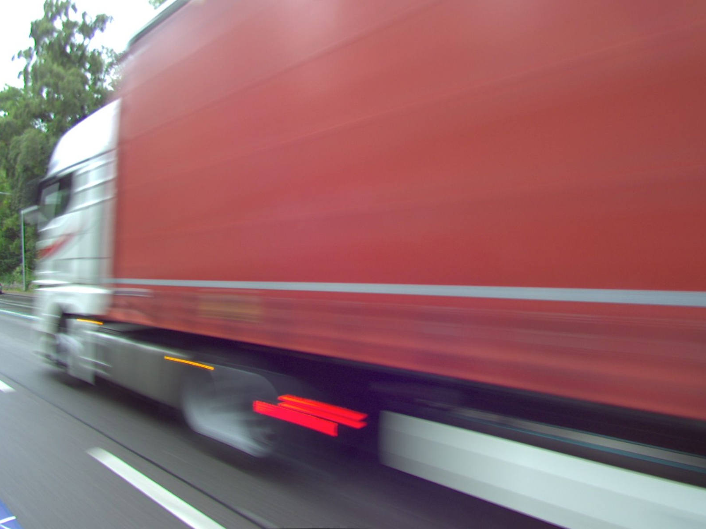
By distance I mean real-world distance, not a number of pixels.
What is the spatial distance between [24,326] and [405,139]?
47.4 feet

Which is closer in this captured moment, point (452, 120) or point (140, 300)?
point (452, 120)

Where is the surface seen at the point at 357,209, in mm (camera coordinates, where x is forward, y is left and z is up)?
(2610, -25, 319)

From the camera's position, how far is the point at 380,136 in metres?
2.53

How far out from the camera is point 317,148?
2836 mm

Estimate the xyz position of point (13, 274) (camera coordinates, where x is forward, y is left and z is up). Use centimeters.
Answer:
(4147, 3384, -99)

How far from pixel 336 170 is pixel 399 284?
2.80 ft

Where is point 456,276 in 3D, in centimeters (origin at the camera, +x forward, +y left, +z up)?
(212, -48, -5)

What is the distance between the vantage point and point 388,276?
2318mm

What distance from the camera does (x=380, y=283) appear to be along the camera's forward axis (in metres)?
2.34

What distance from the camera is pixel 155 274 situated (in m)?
4.33

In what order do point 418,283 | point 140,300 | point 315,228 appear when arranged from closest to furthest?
point 418,283 → point 315,228 → point 140,300

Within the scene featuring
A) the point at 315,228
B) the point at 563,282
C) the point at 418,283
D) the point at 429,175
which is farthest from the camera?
the point at 315,228

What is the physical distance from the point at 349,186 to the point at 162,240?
120 inches

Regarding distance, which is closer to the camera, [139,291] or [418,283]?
[418,283]

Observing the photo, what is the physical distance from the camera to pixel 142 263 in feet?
14.2

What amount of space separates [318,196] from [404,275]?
0.86 metres

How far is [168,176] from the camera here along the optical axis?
4.92 m

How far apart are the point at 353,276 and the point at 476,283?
0.76 meters

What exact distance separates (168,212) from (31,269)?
148 feet

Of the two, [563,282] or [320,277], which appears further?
[320,277]

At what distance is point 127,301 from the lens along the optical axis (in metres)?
4.46

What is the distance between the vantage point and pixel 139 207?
172 inches
